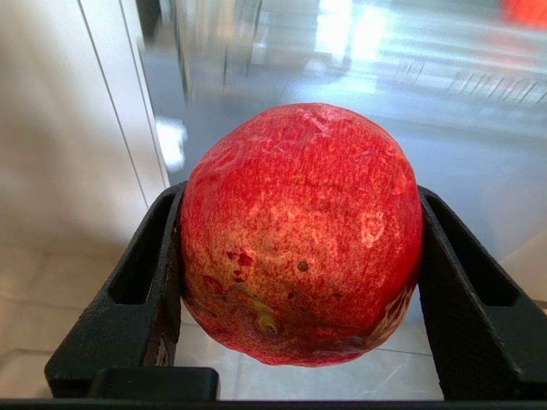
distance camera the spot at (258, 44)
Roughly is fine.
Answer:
The distance from the camera to the spot at (258, 44) is 40 cm.
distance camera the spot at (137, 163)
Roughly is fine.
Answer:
The distance from the camera to the spot at (137, 163) is 68 cm.
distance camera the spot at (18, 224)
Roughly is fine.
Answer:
The distance from the camera to the spot at (18, 224) is 91 cm.
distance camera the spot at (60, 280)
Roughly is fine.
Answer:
The distance from the camera to the spot at (60, 280) is 103 cm.
